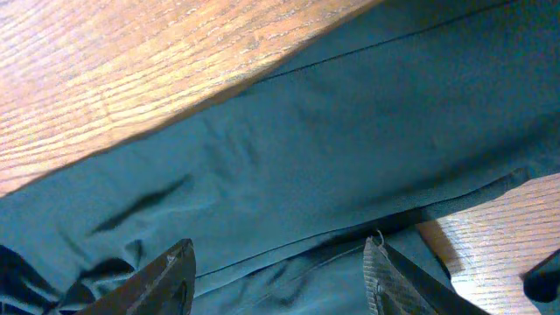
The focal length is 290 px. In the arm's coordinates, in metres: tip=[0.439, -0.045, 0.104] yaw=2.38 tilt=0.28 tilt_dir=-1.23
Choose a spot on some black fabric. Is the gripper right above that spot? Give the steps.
Black fabric: at (389, 131)
Going straight down, the gripper lands at: (319, 159)
Error right in the picture ≈ 0.043 m
Error up in the picture ≈ 0.023 m
Picture right, in the arm's axes = (cos(yaw), sin(yaw)) = (cos(2.38), sin(2.38)) = (-0.724, 0.690)
Picture up, in the arm's axes = (-sin(yaw), cos(yaw)) = (-0.690, -0.724)
Move = error right * picture right + error up * picture up = 0.043 * (-0.724, 0.690) + 0.023 * (-0.690, -0.724) = (-0.047, 0.013) m
Target = tip + move = (0.439, -0.045) + (-0.047, 0.013) = (0.392, -0.032) m
Length of the move = sqrt((-0.047)^2 + 0.013^2) = 0.049 m
Lined up (within 0.02 m)? 0.049 >= 0.02, so no
